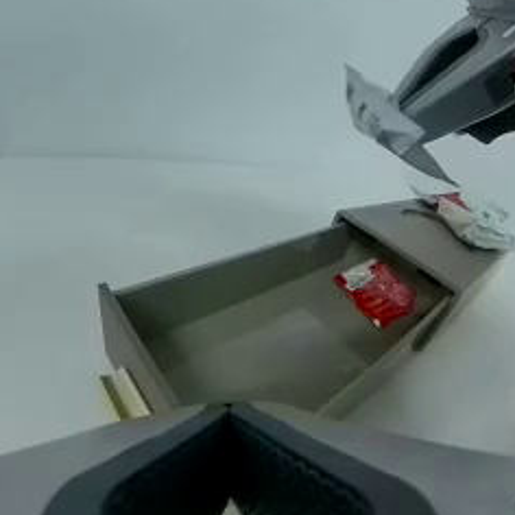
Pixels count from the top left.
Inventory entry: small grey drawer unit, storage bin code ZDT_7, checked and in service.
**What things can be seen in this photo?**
There is an open grey drawer with a pale handle, a few small packets, a robot gripper at the upper right, and dark gripper parts along the bottom edge.

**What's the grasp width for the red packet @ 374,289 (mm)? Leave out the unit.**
60

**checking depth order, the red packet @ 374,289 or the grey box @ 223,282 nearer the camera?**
grey box

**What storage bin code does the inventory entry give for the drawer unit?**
The storage bin code is ZDT_7.

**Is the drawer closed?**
No, it is open.

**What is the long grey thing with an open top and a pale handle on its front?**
It is a pulled-out drawer.

